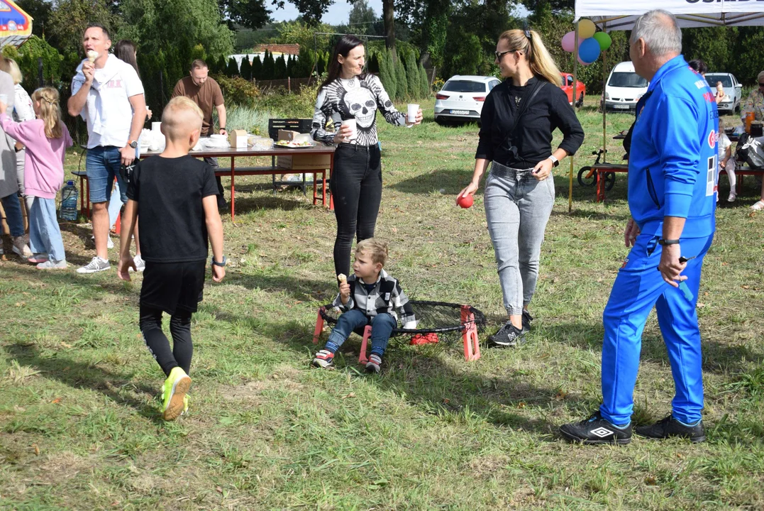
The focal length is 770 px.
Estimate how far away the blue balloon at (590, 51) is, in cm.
1070.3
